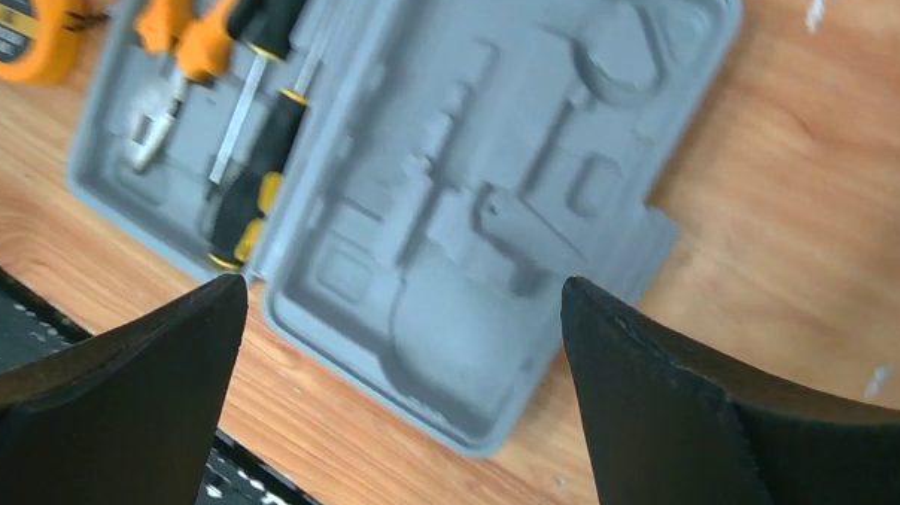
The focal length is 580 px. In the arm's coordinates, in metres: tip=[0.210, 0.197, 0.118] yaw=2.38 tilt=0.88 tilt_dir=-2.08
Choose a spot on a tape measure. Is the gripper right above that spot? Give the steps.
Tape measure: at (29, 26)
Where the gripper would land: (474, 257)
Gap right in the picture ~ -0.231 m
Gap up in the picture ~ 0.112 m
Picture right, in the arm's axes = (cos(yaw), sin(yaw)) = (cos(2.38), sin(2.38)) = (-0.724, 0.690)
Picture up, in the arm's axes = (-sin(yaw), cos(yaw)) = (-0.690, -0.724)
Move = gap right * picture right + gap up * picture up = -0.231 * (-0.724, 0.690) + 0.112 * (-0.690, -0.724) = (0.090, -0.240) m
Target = tip + move = (0.210, 0.197) + (0.090, -0.240) = (0.300, -0.043) m
Distance to move = sqrt(0.090**2 + (-0.240)**2) = 0.256 m
Lined up (within 0.02 m)? 0.256 >= 0.02, so no
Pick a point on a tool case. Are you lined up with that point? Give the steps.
Tool case: at (522, 61)
Where the gripper would land: (474, 257)
Gap right in the picture ~ 0.019 m
Gap up in the picture ~ 0.077 m
Picture right, in the arm's axes = (cos(yaw), sin(yaw)) = (cos(2.38), sin(2.38)) = (-0.724, 0.690)
Picture up, in the arm's axes = (-sin(yaw), cos(yaw)) = (-0.690, -0.724)
Move = gap right * picture right + gap up * picture up = 0.019 * (-0.724, 0.690) + 0.077 * (-0.690, -0.724) = (-0.067, -0.043) m
Target = tip + move = (0.210, 0.197) + (-0.067, -0.043) = (0.143, 0.154) m
Distance to move = sqrt((-0.067)**2 + (-0.043)**2) = 0.080 m
Lined up (within 0.02 m)? 0.080 >= 0.02, so no
